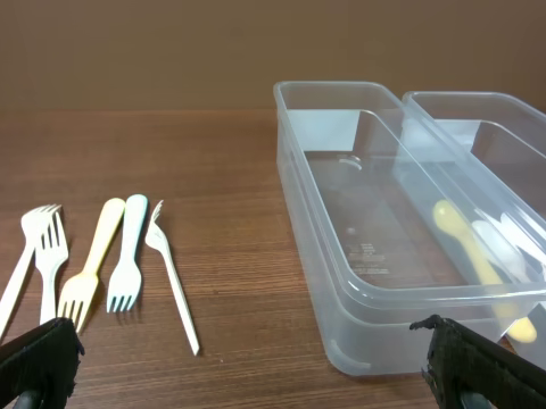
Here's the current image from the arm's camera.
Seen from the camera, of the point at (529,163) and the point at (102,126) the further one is the point at (102,126).
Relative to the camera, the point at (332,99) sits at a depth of 44 centimeters.
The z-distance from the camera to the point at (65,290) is 28 centimeters.
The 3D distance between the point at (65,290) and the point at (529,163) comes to 47 centimeters.
